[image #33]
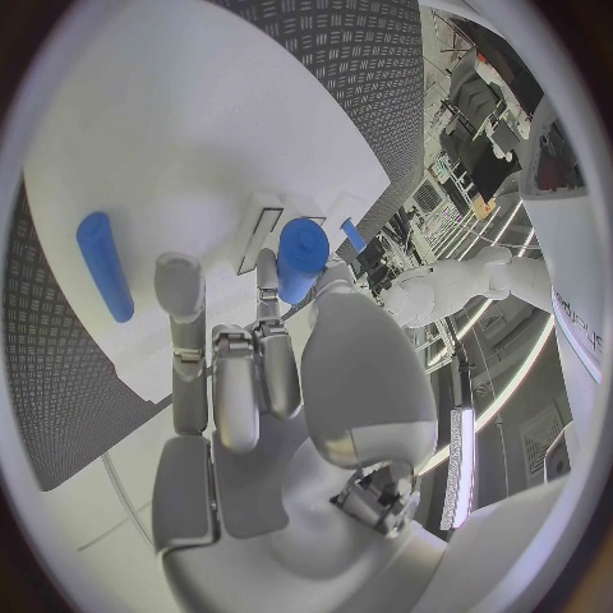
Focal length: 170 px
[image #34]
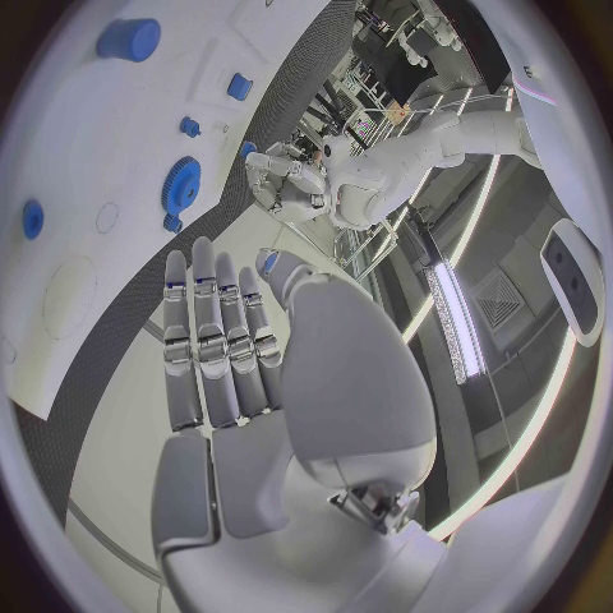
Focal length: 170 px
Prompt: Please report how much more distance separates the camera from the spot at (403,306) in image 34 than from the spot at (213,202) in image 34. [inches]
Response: Around 78.6 inches.

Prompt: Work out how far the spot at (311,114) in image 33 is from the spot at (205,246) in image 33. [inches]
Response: Around 3.8 inches.

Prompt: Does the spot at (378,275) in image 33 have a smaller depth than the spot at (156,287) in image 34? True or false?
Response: False.

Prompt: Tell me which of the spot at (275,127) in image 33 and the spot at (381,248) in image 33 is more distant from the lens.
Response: The spot at (381,248) in image 33.

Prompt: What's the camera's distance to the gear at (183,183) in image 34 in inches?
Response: Around 6.0 inches.

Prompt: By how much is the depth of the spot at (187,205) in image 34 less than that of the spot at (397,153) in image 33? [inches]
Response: 1.1 inches.

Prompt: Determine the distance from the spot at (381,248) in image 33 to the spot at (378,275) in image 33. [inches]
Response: Around 9.8 inches.

